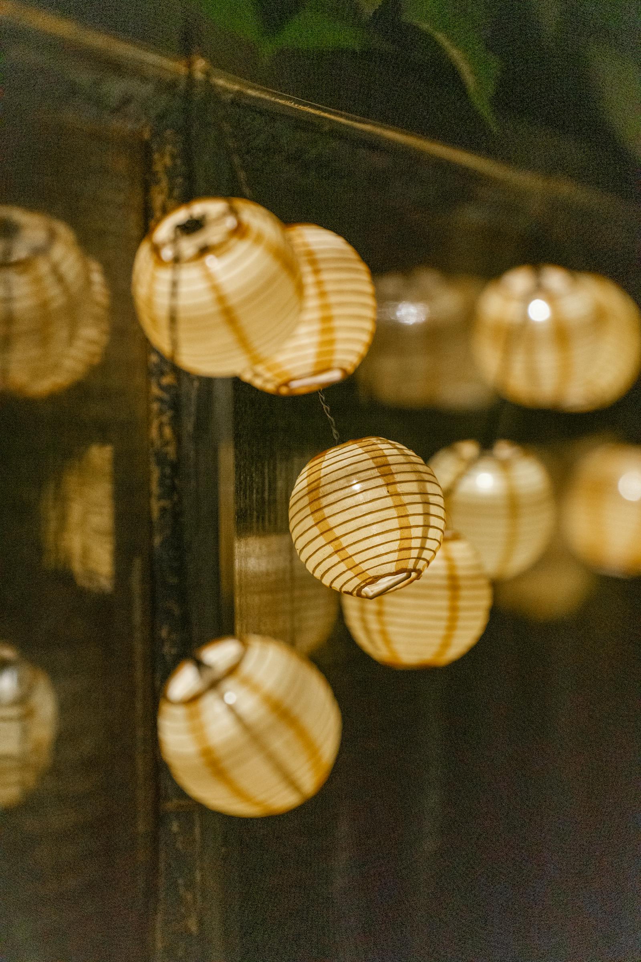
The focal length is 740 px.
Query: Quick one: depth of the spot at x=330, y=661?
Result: 15.7 inches
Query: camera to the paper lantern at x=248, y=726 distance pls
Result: 11.5 inches
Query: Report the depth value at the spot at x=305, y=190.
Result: 13.8 inches
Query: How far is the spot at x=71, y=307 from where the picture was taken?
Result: 12.8 inches
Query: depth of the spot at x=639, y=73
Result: 13.8 inches
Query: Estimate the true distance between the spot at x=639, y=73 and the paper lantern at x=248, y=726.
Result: 13.6 inches
